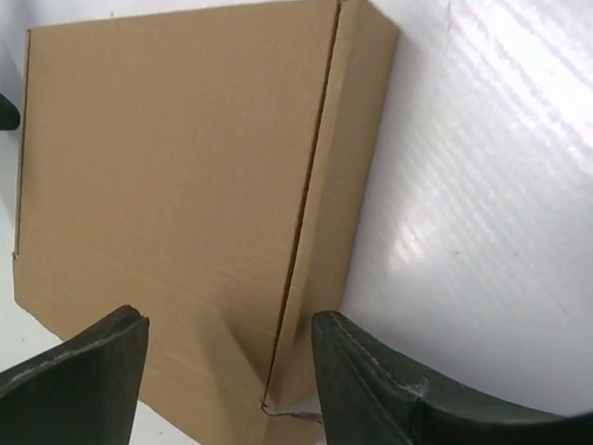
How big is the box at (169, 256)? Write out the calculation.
Real size ≈ 15.9 cm
Edges: (142, 400), (218, 9)
Size in pixels = √((218 − 142)² + (400 − 9)²) = 398 px
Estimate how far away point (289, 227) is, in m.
0.144
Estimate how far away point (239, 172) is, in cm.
15.6
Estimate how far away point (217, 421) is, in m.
0.173
